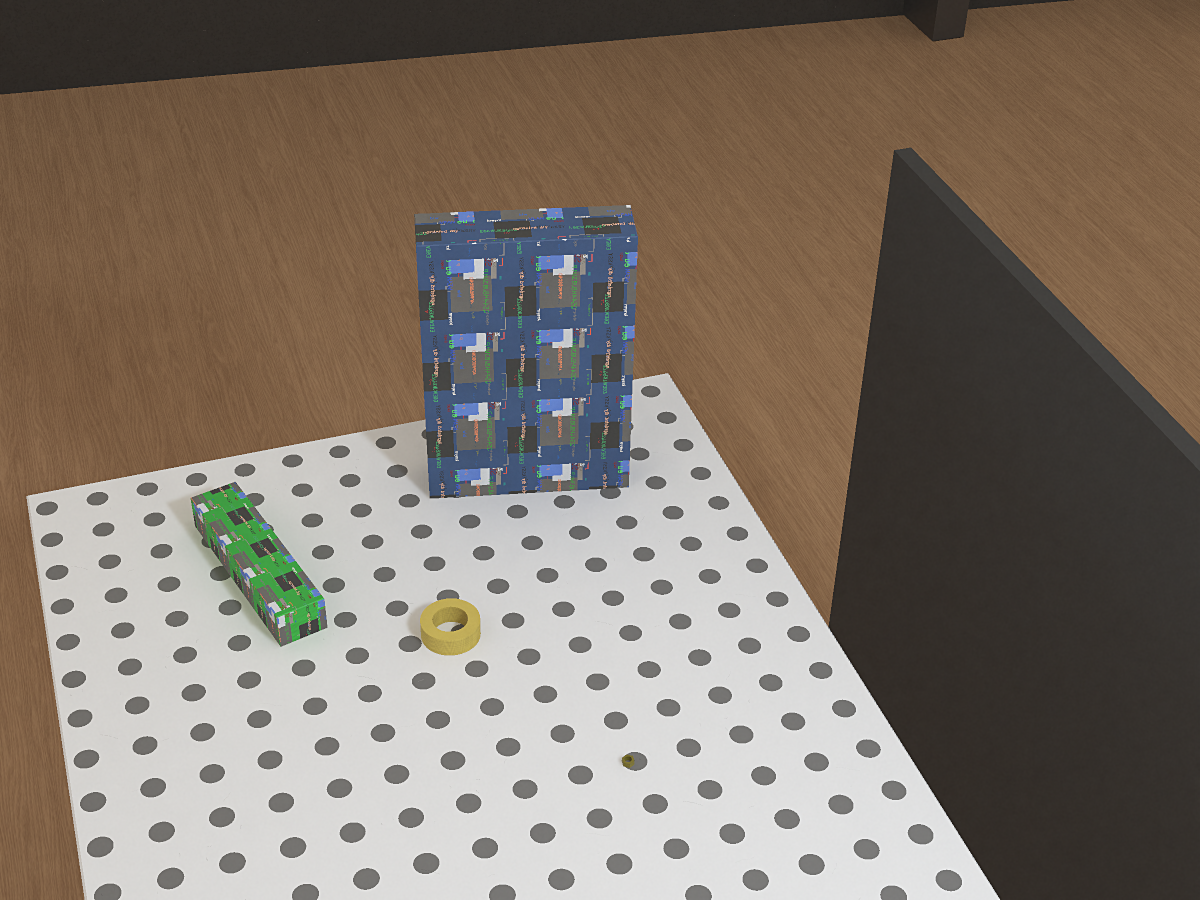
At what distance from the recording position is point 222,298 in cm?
318.0

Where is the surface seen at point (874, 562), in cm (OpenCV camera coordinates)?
(32.5, 13.3, 210.2)

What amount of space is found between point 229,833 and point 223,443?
1.505 metres

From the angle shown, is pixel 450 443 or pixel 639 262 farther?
pixel 639 262

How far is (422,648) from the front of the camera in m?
1.583

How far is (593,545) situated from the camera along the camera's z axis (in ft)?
5.562

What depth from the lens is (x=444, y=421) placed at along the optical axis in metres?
1.686

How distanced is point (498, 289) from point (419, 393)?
1.387 meters

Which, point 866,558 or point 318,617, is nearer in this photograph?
point 318,617

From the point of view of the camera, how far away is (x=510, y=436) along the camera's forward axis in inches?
67.17

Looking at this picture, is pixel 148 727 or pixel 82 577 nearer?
pixel 148 727

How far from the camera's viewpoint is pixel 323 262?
3279mm

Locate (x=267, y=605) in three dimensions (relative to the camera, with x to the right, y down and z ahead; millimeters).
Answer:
(-295, 138, 1571)

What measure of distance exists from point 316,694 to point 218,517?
223 millimetres

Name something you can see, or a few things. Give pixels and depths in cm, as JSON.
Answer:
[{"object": "box", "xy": [259, 564], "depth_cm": 161.0}]

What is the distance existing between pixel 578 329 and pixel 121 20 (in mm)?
2446

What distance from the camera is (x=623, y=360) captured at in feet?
5.461

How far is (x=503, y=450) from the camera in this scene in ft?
5.630
